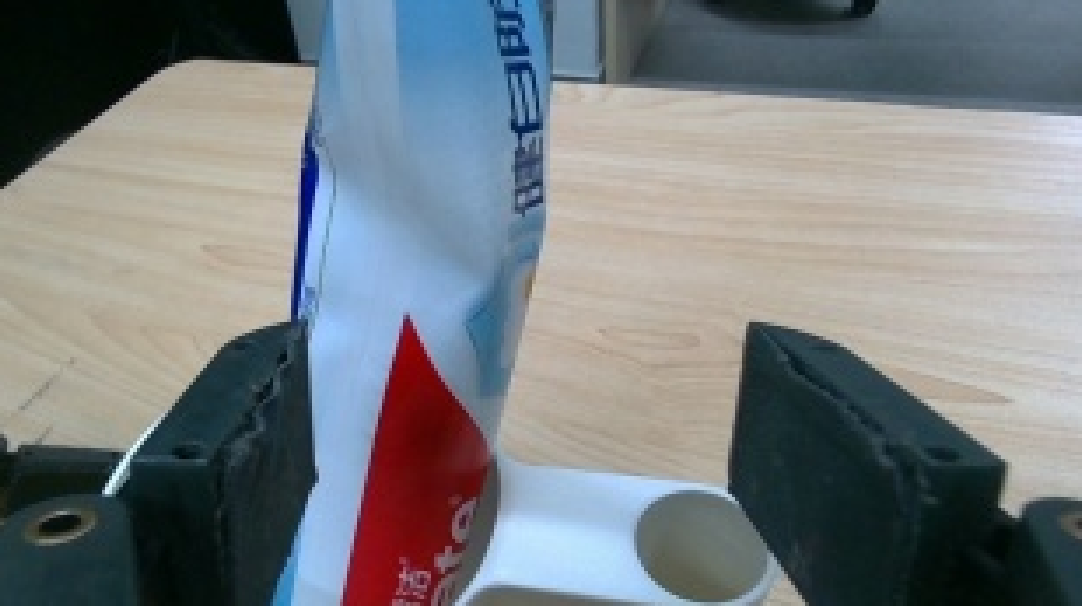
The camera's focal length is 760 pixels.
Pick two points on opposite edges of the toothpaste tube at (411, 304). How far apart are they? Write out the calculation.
Physical size ≈ 3.6 cm
Endpoints: (296, 295), (523, 313)
Size in the image = √((523 - 296)² + (313 - 295)²) = 228 px
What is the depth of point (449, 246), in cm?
10.7
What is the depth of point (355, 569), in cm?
13.0
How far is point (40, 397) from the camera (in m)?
0.307
